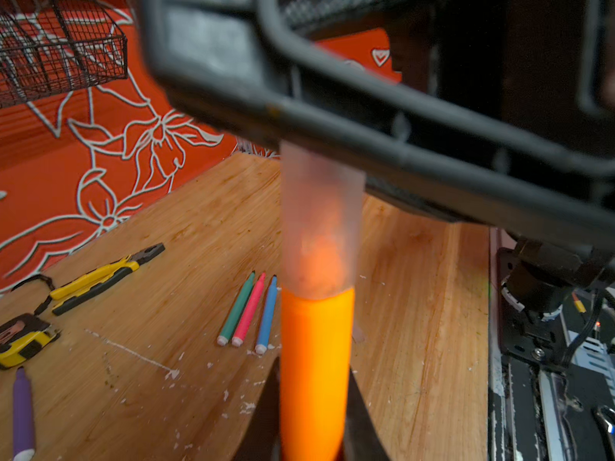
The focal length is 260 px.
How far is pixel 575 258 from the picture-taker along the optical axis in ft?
0.952

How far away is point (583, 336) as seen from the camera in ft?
1.005

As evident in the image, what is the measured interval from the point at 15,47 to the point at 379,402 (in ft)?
2.322

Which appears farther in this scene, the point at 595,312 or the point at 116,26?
the point at 116,26

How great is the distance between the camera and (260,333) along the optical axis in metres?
0.358

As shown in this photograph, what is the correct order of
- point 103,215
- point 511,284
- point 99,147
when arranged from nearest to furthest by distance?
point 511,284
point 99,147
point 103,215

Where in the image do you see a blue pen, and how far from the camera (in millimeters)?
(266, 313), 380 millimeters

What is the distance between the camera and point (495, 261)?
45.1 cm

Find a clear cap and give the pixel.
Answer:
(320, 223)

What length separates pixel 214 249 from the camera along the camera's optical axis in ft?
1.643

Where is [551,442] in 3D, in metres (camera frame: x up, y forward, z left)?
(-0.202, 0.272, -0.248)

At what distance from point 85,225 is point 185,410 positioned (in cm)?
45.9

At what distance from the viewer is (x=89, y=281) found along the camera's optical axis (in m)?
0.443

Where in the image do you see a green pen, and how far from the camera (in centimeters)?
(237, 309), 38.6 centimeters

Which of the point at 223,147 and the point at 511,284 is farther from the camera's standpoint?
the point at 223,147

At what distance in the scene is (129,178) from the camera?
598mm

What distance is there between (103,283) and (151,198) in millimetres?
286

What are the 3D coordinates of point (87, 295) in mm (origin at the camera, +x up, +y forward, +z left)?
(-98, 419, 358)

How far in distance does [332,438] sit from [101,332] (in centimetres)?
45.2

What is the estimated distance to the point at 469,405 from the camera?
0.297 metres
